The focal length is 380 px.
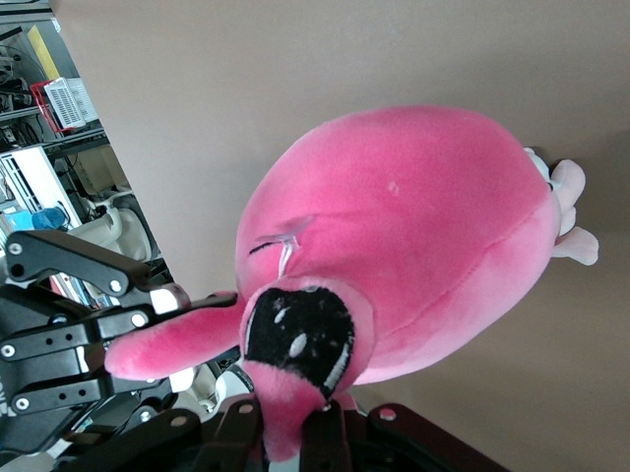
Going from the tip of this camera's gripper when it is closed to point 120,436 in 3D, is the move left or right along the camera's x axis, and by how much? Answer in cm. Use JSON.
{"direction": "left", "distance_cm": 4.2}

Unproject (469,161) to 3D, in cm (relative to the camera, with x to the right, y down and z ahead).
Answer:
(6.7, -3.3, 16.7)

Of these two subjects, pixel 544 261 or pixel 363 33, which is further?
pixel 363 33

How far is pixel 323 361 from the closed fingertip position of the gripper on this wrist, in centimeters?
5.2

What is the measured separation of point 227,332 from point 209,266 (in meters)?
1.07

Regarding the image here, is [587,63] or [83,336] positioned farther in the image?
[587,63]

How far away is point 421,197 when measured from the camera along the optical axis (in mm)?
161

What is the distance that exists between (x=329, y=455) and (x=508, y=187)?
0.14 meters

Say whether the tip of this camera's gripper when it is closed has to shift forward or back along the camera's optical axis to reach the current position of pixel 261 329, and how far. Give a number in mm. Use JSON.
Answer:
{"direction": "back", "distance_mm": 35}

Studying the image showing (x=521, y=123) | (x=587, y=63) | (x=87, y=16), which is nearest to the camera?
(x=587, y=63)

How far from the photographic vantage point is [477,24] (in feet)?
1.42

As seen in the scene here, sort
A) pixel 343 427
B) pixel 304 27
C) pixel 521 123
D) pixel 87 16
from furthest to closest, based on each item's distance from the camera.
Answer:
pixel 87 16 > pixel 304 27 > pixel 521 123 > pixel 343 427

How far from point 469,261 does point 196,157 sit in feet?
2.98

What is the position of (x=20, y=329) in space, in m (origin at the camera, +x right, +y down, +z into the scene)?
(-0.149, 0.046, 0.189)

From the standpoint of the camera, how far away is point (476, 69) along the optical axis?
45.5cm

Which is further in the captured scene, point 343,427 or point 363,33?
point 363,33

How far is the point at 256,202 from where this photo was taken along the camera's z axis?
197 millimetres

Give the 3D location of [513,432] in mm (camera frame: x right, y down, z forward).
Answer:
(353, 351, 680)

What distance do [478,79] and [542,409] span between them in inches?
20.83

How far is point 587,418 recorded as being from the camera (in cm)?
57.1

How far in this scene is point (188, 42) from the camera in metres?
0.78

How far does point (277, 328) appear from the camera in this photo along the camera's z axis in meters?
0.13

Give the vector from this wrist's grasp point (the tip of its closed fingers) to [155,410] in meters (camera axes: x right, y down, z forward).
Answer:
(-0.076, 0.033, 0.038)

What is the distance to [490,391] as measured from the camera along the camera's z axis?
0.68 m

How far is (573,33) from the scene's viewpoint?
383 millimetres

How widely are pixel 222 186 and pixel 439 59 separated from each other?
612 millimetres

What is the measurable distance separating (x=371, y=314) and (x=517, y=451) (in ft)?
2.49
